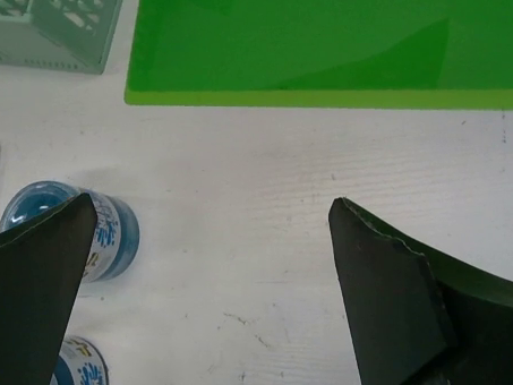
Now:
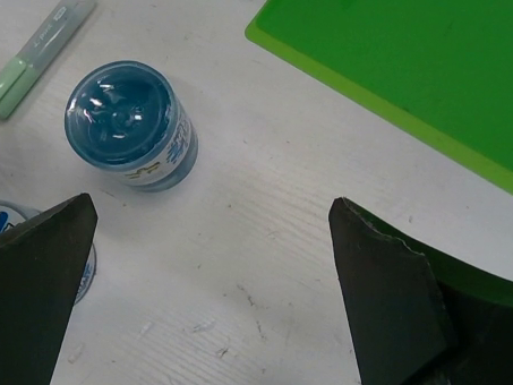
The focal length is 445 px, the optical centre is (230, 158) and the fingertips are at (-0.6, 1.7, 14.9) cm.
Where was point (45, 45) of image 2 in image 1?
out of view
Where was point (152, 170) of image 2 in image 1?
[95, 261]
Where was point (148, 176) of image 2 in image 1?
[96, 267]
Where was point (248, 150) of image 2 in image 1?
[175, 195]
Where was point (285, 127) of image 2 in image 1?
[195, 159]
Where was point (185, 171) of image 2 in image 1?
[133, 243]
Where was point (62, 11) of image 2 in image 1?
out of view
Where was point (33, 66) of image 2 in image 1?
out of view
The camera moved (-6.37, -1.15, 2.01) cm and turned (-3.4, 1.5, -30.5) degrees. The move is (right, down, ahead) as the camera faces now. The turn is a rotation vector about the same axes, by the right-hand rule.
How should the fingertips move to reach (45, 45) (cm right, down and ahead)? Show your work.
Same point in image 1: out of view, so can't triangulate
Estimated depth ≈ 33.3 cm
Right of the camera = (x - centre x) · depth / focal length = (45 - 230) · 33.3 / 445 = -13.8 cm
Down from the camera = (y - centre y) · depth / focal length = (45 - 158) · 33.3 / 445 = -8.5 cm
From the fingertips = (right, down, depth) - fingertips = (-13.8, -8.5, 33.3) - (-0.6, 1.7, 14.9) = (-13.2, -10.2, 18.4) cm
Between the fingers? no
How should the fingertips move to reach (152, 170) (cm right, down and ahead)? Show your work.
Same point in image 1: (95, 261)
Lens distortion: small
Corrected for the turn = (95, 261) rotated by (3.4, -1.5, 30.5) degrees = (57, 150)
Shift in x = 57 - 152 = -95 px
Pixels from centre = 57 - 230 = -173 px
Depth = (focal length · move right - pixels from centre · move ahead) / shift = (445 · (-6.37) - (-173) · 2.01) / (-95) = (-2834.65 - (-347.73)) / (-95) = -2486.92 / (-95) = 26.2 cm
Right of the camera = (x - centre x) · depth / focal length = (152 - 230) · 26.2 / 445 = -4.6 cm
Down from the camera = (y - centre y) · depth / focal length = (170 - 158) · 26.2 / 445 = 0.7 cm
From the fingertips = (right, down, depth) - fingertips = (-4.6, 0.7, 26.2) - (-0.6, 1.7, 14.9) = (-4.0, -1.0, 11.3) cm
Between the fingers? no
